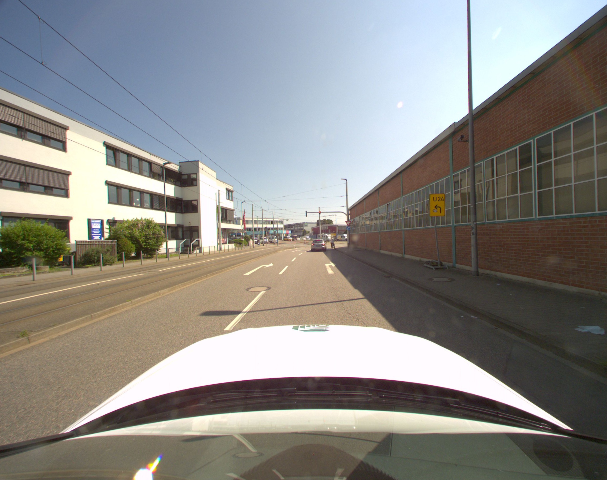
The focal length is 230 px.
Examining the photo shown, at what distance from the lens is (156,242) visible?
67.3 feet

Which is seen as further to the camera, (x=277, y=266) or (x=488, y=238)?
(x=277, y=266)

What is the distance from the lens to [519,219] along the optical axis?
6137 mm

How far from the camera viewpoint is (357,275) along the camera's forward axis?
9261 mm

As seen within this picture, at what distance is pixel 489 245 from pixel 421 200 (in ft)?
15.4

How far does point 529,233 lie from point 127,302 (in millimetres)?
10227

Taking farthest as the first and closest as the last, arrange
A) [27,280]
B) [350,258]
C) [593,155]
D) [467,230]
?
[350,258] > [27,280] > [467,230] > [593,155]

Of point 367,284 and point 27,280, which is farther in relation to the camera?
point 27,280

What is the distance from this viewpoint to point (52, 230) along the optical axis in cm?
1368

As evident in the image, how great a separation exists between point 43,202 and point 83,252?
16.6ft

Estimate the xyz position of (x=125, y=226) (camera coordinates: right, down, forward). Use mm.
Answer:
(-15678, -1019, 19522)

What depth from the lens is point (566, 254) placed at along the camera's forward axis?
5038mm

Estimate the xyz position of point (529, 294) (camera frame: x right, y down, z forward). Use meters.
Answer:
(4.87, 1.20, 5.00)

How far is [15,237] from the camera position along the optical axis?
12.2m

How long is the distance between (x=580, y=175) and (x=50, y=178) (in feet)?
88.7

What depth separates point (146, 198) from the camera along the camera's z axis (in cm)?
2520

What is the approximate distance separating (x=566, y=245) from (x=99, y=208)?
1105 inches

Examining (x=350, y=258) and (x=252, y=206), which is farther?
(x=252, y=206)

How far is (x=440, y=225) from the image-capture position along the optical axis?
31.9 feet

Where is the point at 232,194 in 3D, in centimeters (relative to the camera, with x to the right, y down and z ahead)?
(-1390, -812, 4214)

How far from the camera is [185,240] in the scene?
98.6ft

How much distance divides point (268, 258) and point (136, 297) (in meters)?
13.4

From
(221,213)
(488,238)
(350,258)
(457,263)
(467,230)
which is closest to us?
(488,238)
